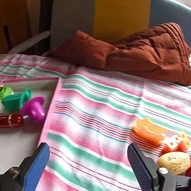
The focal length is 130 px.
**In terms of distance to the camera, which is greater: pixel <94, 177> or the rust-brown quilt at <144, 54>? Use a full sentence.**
When pixel <94, 177> and the rust-brown quilt at <144, 54> are compared by camera distance, the farther is the rust-brown quilt at <144, 54>.

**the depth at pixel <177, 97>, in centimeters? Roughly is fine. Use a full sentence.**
Measured from the camera, pixel <177, 97> is 32 centimeters away.

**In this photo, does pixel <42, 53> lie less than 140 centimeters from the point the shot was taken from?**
yes

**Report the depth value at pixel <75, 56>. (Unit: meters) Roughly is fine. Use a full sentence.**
In this image, the depth of pixel <75, 56> is roughly 0.40 meters.

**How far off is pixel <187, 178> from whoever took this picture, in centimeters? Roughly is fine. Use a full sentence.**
Along the camera's viewing axis, pixel <187, 178> is 6 centimeters out.

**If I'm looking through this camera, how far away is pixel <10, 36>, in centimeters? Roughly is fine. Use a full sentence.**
The estimated depth of pixel <10, 36> from the camera is 102 centimeters.

